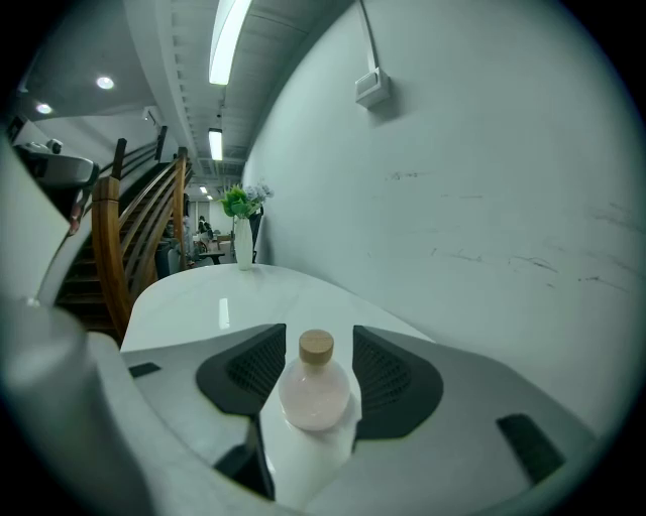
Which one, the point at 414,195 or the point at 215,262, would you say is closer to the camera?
the point at 414,195

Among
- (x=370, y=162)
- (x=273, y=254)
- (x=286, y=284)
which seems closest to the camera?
(x=370, y=162)

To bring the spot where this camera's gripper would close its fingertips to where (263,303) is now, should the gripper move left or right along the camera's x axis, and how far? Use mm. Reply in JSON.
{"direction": "left", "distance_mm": 142}

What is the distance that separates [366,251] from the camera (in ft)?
1.292

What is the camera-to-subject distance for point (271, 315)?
31.6cm

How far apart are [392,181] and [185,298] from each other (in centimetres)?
61.0

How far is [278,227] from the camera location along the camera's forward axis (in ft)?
3.315

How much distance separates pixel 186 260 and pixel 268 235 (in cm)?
289.8

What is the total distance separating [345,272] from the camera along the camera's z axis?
469 millimetres

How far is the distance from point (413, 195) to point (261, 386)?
0.362 metres

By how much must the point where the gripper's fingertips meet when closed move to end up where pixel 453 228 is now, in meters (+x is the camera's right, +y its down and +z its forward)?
(0.237, -0.102, 0.110)

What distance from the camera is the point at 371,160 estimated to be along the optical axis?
1.136ft

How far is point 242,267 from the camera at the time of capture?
60.4 centimetres

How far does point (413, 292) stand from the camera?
0.290 meters

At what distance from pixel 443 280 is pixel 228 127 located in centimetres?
353.2

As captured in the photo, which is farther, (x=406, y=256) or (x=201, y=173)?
(x=201, y=173)

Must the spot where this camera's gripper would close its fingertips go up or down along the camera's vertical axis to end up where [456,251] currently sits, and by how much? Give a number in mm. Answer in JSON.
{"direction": "up", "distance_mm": 61}

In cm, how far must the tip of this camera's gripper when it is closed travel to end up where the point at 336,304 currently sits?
28.5

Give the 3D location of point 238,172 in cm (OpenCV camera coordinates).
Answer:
(-231.0, -229.6, 358.6)

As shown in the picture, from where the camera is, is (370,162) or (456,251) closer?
(456,251)

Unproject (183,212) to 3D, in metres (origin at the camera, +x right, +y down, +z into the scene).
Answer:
(-2.904, -0.914, 2.452)

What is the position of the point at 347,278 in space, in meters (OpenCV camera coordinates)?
(0.078, 0.071, 0.463)

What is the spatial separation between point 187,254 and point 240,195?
3.608 meters

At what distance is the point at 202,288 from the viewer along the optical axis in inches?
15.86

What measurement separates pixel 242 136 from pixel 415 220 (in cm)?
361.0

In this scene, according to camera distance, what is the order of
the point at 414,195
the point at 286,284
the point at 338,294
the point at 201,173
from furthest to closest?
the point at 201,173 → the point at 286,284 → the point at 338,294 → the point at 414,195

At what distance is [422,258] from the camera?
27.2 cm
